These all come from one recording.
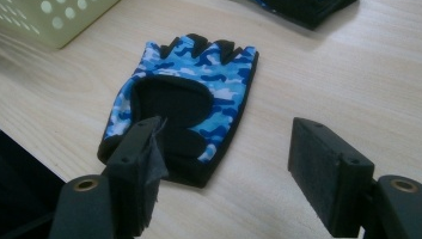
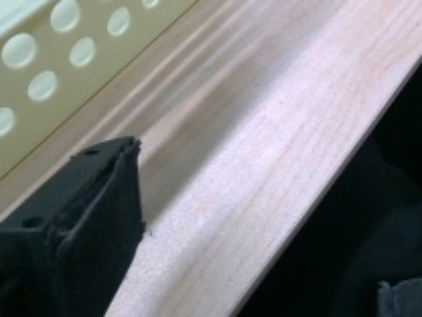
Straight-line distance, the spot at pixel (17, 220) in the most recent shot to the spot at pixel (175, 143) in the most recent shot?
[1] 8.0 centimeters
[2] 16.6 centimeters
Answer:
1
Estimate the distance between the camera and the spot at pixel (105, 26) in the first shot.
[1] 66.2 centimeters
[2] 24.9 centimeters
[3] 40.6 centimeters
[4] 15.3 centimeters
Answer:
2
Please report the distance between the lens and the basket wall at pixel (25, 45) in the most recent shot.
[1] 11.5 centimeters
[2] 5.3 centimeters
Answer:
1
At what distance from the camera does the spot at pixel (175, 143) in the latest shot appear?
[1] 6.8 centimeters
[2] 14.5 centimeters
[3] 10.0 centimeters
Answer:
2
